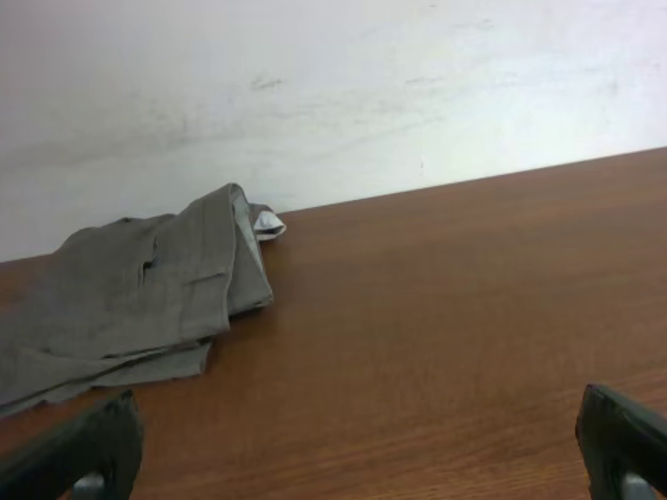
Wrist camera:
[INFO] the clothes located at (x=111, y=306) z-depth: 427 millimetres
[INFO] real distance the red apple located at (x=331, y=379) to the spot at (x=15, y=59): not found
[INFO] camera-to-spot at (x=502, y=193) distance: 571 millimetres
